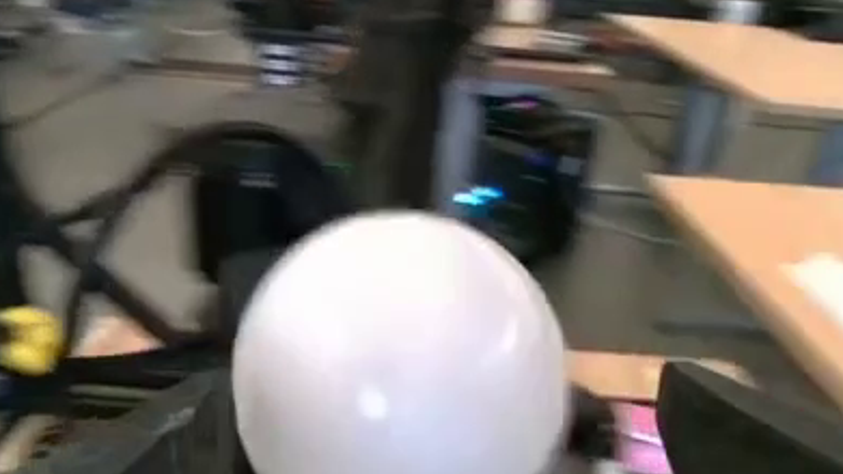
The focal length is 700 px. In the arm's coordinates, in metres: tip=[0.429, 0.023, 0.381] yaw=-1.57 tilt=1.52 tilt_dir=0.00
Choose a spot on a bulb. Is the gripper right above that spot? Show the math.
Bulb: pixel (402, 356)
Going straight down, the gripper lands at: (454, 407)
Gap right in the picture ≈ -0.009 m
Gap up in the picture ≈ 0.003 m
Picture right, in the arm's axes = (cos(yaw), sin(yaw)) = (cos(-1.57), sin(-1.57)) = (0.001, -1.000)
Picture up, in the arm's axes = (-sin(yaw), cos(yaw)) = (1.000, 0.001)
Move = gap right × picture right + gap up × picture up = -0.009 × (0.001, -1.000) + 0.003 × (1.000, 0.001) = (0.003, 0.009) m
Goal = tip + move = (0.429, 0.023) + (0.003, 0.009) = (0.432, 0.032) m
Distance to move = √(0.003² + 0.009²) = 0.009 m
Lined up (within 0.02 m)? 0.009 < 0.02, so yes
